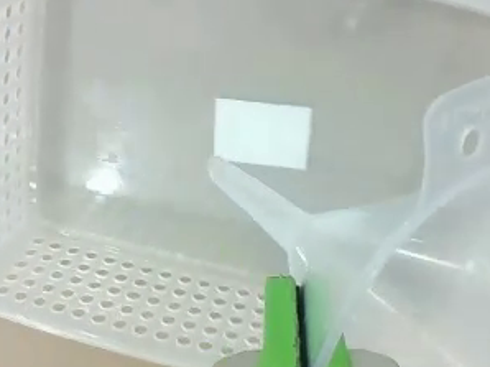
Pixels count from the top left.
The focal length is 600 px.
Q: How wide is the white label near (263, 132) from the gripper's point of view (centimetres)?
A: It measures about 3.4cm.
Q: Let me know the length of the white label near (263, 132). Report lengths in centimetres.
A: 5.1cm, roughly.
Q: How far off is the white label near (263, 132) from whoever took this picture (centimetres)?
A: That's 31.5cm.
